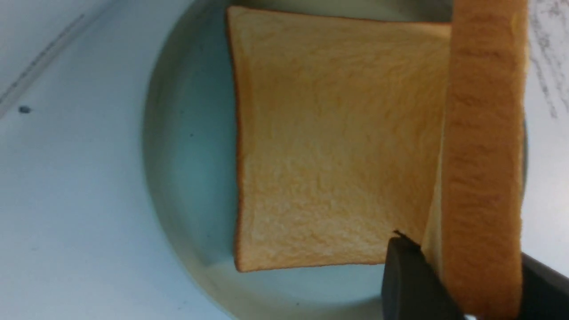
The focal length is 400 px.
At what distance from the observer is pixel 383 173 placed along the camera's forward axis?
0.172 m

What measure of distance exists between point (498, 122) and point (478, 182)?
0.045ft

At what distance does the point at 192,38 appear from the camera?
0.180 meters

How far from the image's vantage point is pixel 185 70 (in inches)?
7.09

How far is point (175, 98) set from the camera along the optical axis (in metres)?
0.180

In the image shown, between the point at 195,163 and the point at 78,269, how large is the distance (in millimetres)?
67

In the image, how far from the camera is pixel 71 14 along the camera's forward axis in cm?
17.2

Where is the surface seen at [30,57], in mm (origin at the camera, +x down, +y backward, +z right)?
(-45, -168, -107)

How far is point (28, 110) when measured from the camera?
0.168 meters

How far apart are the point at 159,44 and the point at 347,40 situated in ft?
0.274

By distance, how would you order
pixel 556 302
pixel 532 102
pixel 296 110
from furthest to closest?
pixel 532 102 > pixel 296 110 > pixel 556 302

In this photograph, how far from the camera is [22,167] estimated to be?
16.8 cm

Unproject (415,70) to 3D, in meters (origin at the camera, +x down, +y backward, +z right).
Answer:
(-0.041, -0.175, 0.056)

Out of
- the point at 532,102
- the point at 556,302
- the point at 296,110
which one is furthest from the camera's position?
the point at 532,102

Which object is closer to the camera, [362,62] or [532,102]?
[362,62]

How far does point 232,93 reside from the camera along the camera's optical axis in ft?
0.617

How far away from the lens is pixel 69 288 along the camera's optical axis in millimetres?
174

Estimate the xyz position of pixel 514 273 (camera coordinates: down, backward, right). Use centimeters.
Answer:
(2.4, -8.8, 5.0)

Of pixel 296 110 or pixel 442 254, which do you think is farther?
pixel 296 110

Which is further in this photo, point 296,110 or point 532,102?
point 532,102

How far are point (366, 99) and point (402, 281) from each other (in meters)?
0.094

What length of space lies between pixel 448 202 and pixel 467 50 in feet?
0.113

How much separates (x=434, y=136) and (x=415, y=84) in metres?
0.024
